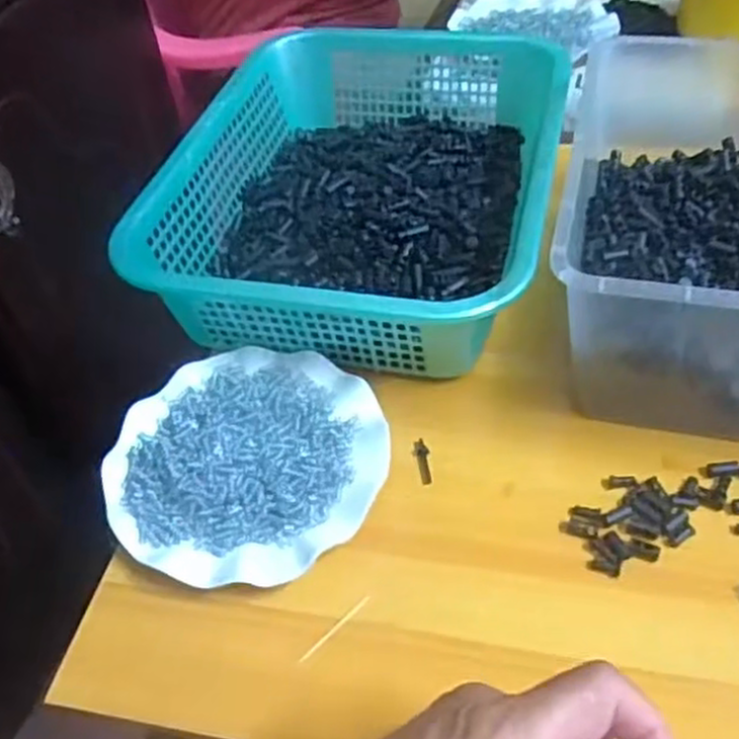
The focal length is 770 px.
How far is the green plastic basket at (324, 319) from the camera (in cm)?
65.2
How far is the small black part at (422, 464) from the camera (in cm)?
51.4
